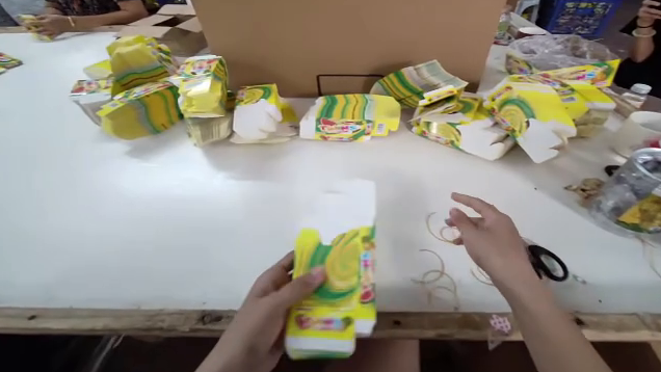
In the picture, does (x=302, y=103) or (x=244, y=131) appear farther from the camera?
(x=302, y=103)

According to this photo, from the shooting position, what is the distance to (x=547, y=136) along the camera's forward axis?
50.2cm

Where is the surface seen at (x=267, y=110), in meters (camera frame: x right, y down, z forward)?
(-0.121, -0.190, 0.595)

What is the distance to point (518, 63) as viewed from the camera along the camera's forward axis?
2.313 feet

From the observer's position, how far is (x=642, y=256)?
0.459 m

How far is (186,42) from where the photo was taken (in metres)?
0.932

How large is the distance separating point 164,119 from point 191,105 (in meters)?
0.183

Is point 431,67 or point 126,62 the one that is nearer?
point 431,67

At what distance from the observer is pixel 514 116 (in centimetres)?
53.1

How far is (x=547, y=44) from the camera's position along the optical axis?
0.678 metres

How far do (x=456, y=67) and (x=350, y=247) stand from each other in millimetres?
538

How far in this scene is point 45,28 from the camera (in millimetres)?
1076

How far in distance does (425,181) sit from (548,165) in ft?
0.746

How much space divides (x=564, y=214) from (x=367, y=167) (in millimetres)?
305

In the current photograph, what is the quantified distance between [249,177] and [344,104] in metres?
0.251

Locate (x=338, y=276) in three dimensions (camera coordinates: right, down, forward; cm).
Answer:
(0.9, 10.2, 34.7)

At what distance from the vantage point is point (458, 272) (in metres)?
0.458

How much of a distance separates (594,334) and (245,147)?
56.4 cm

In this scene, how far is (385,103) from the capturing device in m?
0.610

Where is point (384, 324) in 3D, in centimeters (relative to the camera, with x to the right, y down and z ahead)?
(5.9, 17.9, 40.9)
